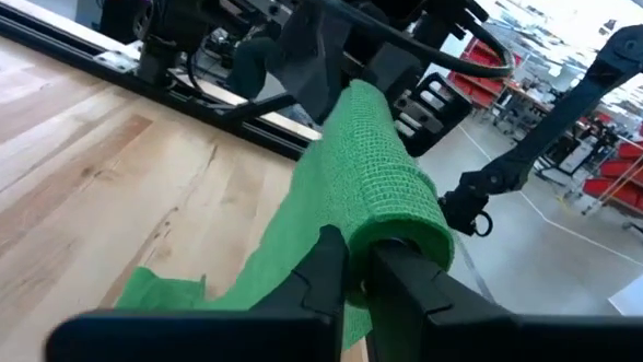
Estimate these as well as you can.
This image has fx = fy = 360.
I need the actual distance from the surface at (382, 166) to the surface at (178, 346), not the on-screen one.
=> 8.8 cm.
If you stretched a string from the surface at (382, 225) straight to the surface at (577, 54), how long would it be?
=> 565.0 cm.
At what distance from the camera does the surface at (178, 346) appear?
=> 3.5 cm.
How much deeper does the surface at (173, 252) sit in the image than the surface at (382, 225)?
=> 24.5 cm.
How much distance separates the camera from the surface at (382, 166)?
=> 11.3 cm.
